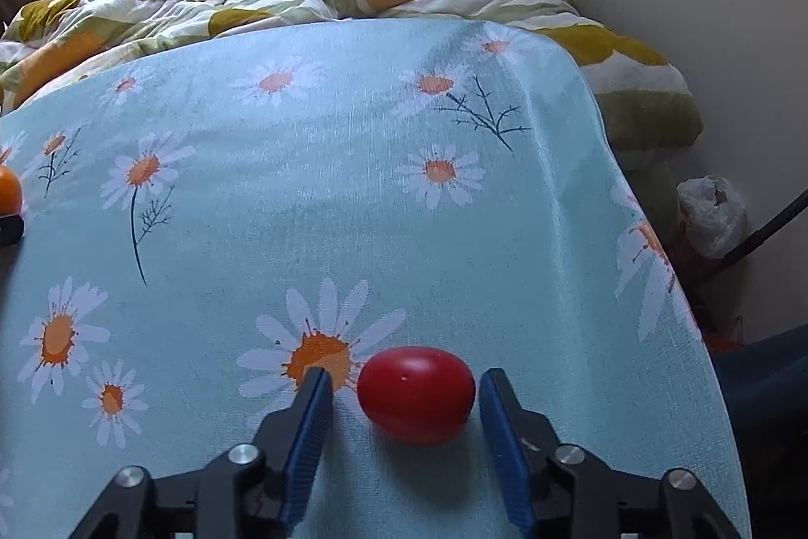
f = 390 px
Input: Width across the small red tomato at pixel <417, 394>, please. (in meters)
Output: Somewhere near 0.034 meters.
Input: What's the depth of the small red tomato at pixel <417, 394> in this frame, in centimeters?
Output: Estimated at 10.6 centimeters.
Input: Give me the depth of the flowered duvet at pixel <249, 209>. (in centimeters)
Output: Roughly 16.6 centimeters from the viewpoint.
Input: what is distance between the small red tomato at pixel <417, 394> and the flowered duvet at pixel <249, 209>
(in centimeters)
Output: I get 11.4 centimeters.
